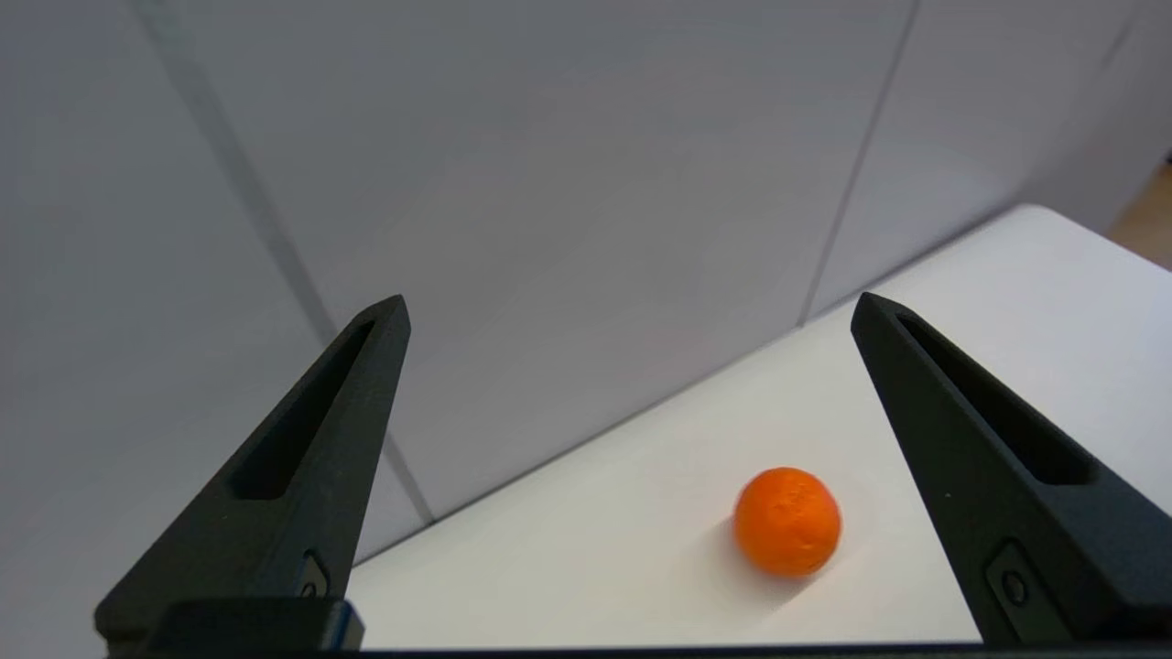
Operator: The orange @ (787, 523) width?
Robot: 7.2cm
